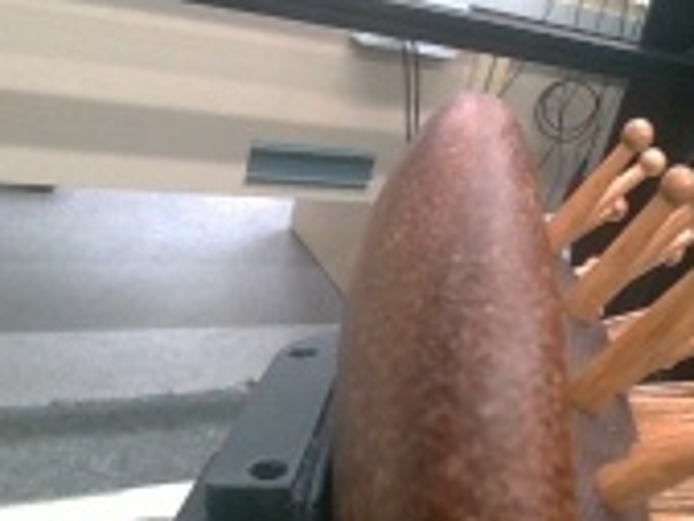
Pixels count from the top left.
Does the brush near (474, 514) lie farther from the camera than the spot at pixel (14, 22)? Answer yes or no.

No

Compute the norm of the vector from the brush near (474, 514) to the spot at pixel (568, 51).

116.9 centimeters

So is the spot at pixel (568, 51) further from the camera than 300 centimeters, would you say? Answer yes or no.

No

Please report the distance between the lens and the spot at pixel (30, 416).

134.9 centimeters

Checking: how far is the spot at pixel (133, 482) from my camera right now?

127.2 centimeters

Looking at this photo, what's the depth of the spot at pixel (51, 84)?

125.1 centimeters

